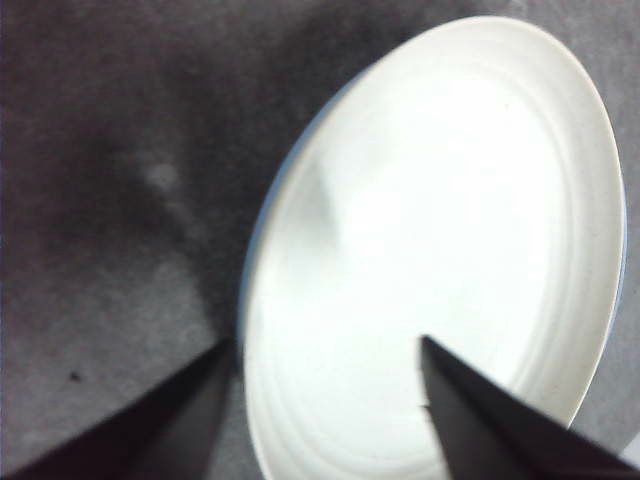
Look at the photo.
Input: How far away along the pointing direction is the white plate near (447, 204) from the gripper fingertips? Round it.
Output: approximately 0.07 m
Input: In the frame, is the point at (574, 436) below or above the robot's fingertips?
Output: below
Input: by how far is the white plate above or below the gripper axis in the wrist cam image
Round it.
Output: 0.02 m up
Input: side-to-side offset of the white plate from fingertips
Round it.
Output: 0.05 m to the right
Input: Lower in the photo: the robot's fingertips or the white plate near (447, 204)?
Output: the robot's fingertips
